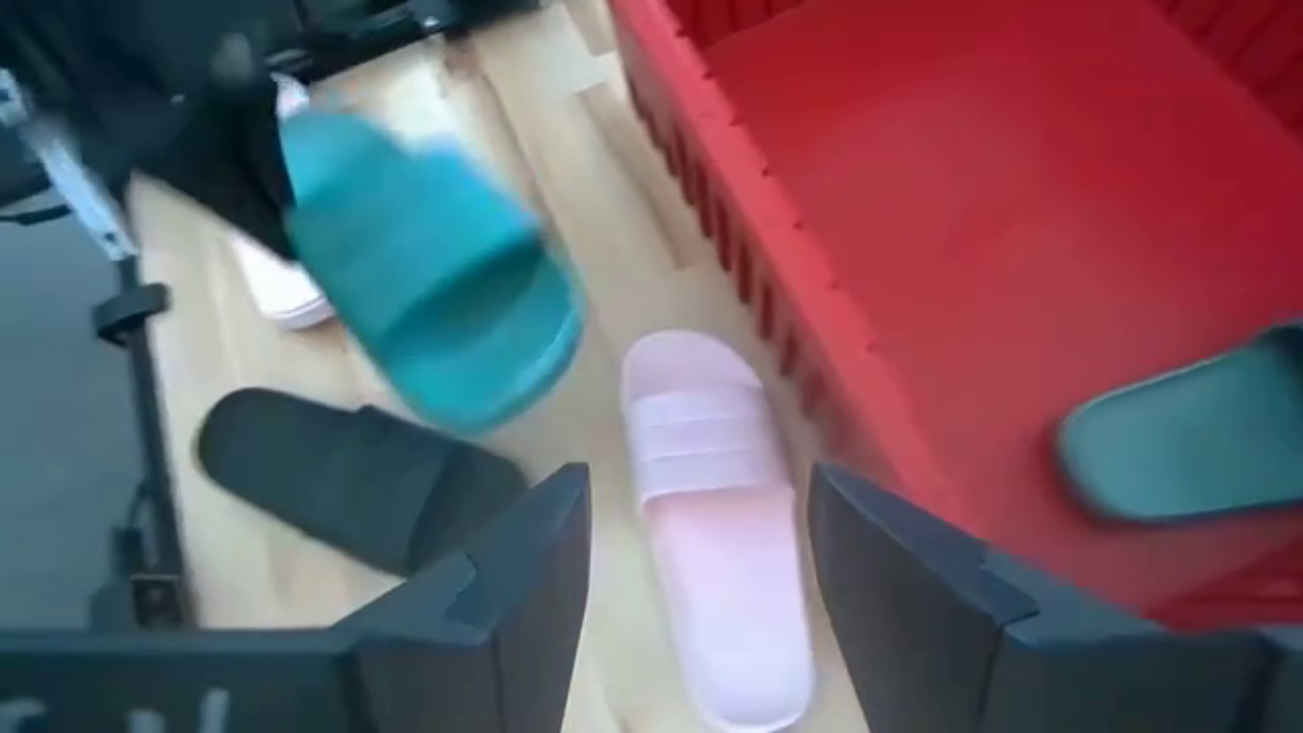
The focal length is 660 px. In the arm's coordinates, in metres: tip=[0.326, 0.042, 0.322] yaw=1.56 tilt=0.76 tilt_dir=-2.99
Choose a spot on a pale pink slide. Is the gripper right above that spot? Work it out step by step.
Pale pink slide: at (707, 499)
Where the gripper would land: (747, 596)
Offset right in the picture ≈ -0.023 m
Offset up in the picture ≈ 0.062 m
Picture right, in the arm's axes = (cos(yaw), sin(yaw)) = (cos(1.56), sin(1.56)) = (0.011, 1.000)
Picture up, in the arm's axes = (-sin(yaw), cos(yaw)) = (-1.000, 0.011)
Move = offset right × picture right + offset up × picture up = -0.023 × (0.011, 1.000) + 0.062 × (-1.000, 0.011) = (-0.062, -0.022) m
Target = tip + move = (0.326, 0.042) + (-0.062, -0.022) = (0.264, 0.020) m
Distance to move = √((-0.062)² + (-0.022)²) = 0.066 m
Lined up (within 0.02 m)? 0.066 ≥ 0.02, so no
